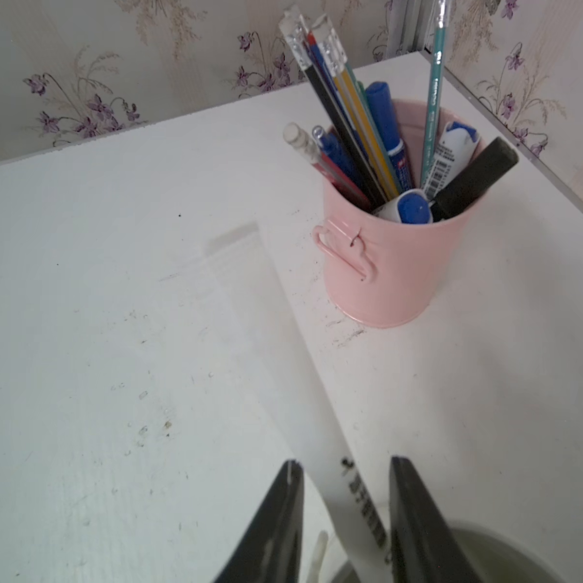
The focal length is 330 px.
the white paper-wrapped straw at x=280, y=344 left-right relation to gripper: left
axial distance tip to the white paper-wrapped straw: 5.5 in
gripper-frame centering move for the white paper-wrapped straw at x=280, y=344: 1.8 in left, then 2.2 in down
